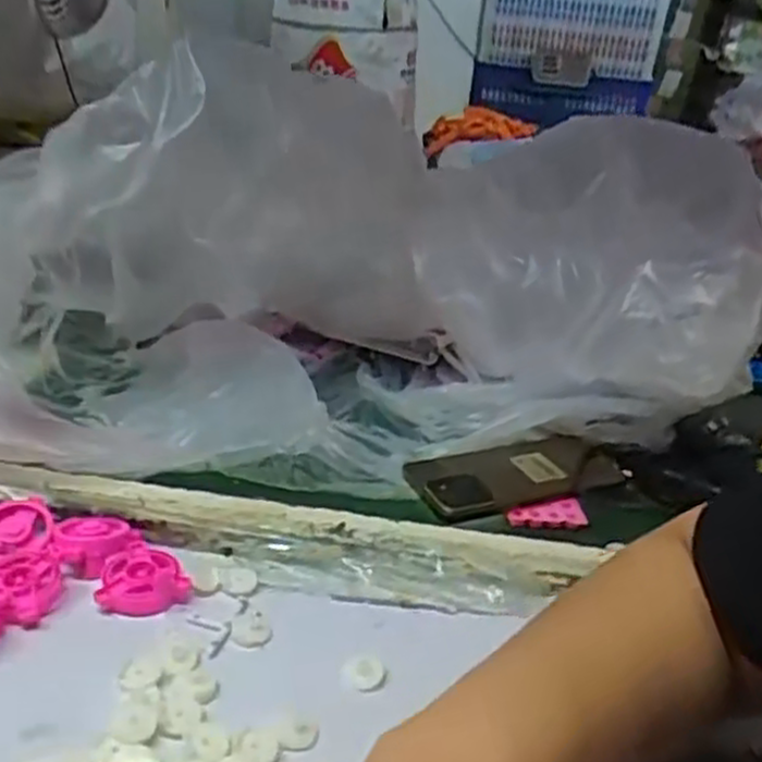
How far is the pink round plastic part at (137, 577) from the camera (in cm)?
52.0
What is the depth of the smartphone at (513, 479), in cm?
66.1
